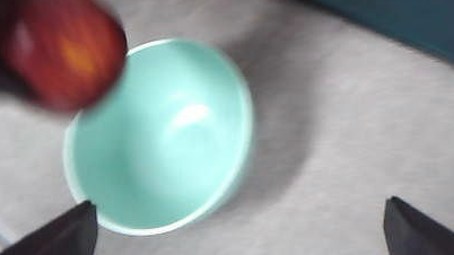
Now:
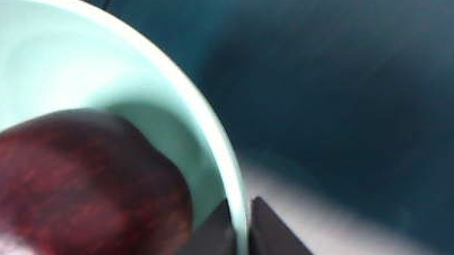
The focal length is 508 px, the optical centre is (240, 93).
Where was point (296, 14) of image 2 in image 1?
out of view
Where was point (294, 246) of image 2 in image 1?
on the gripper
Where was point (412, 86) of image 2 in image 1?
out of view
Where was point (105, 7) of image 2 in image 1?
out of view
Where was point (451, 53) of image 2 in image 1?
out of view
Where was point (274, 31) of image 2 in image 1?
out of view
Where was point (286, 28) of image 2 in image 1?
out of view
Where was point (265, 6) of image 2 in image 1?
out of view
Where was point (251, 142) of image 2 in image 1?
out of view
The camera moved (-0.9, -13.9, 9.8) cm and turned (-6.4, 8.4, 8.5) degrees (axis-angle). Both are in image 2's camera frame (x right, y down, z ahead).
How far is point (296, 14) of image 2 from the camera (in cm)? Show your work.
Same point in image 1: out of view, so can't triangulate
Depth: about 26.1 cm
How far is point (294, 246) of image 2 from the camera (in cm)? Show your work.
Same point in image 1: it moves with the camera, so can't triangulate
Depth: about 9.6 cm
